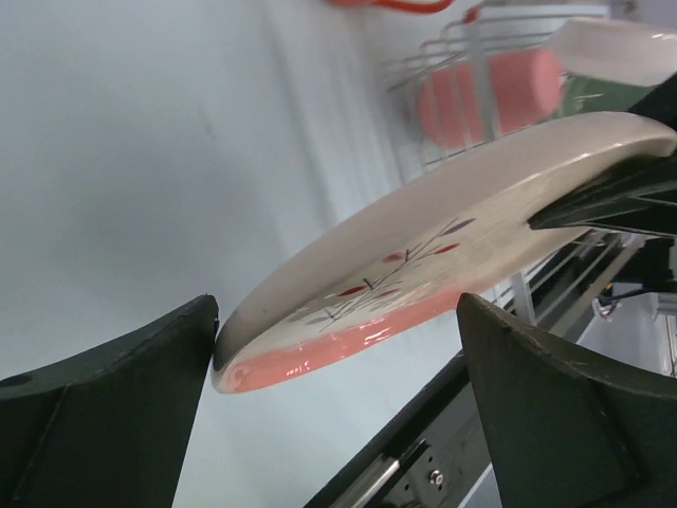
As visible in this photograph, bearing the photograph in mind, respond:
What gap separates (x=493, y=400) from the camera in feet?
0.38

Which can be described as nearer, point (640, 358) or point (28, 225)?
point (28, 225)

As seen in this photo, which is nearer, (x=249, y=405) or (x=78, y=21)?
(x=78, y=21)

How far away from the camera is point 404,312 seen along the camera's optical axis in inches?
9.33

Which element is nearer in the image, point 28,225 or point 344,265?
point 344,265

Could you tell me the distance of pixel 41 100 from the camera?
0.23 m

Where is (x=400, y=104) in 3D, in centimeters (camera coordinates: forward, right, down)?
(40.8, 5.8, -15.2)

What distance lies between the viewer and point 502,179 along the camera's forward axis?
95 millimetres

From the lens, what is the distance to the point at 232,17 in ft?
0.97

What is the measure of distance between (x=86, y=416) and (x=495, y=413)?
9.9cm

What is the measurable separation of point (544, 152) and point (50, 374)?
11.6 cm

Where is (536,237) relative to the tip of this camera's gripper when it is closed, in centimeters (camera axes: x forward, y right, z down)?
(6.9, 10.5, -2.8)

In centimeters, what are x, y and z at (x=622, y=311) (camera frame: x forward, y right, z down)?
(81.2, 55.6, 10.8)

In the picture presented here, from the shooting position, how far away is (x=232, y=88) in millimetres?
299

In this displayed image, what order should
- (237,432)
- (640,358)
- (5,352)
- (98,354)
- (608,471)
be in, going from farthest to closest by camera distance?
(640,358) > (237,432) > (5,352) > (98,354) > (608,471)

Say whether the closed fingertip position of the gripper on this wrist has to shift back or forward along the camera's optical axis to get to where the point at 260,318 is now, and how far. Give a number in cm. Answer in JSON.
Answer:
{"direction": "back", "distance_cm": 4.0}

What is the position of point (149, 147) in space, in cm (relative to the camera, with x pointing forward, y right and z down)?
(26.5, -12.4, -7.1)

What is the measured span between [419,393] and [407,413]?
0.080ft

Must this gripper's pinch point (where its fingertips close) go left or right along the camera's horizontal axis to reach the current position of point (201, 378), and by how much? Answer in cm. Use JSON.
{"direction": "left", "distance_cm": 4.4}

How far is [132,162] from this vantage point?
0.26m

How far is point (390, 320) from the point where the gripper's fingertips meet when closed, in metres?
0.09

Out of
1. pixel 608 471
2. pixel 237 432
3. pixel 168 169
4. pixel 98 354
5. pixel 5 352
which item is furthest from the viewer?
pixel 237 432

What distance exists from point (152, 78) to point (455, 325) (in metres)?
0.38

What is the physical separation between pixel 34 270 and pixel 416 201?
0.23 meters

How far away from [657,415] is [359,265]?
0.06m

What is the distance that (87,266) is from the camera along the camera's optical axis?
0.24 meters

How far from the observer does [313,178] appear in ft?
1.13
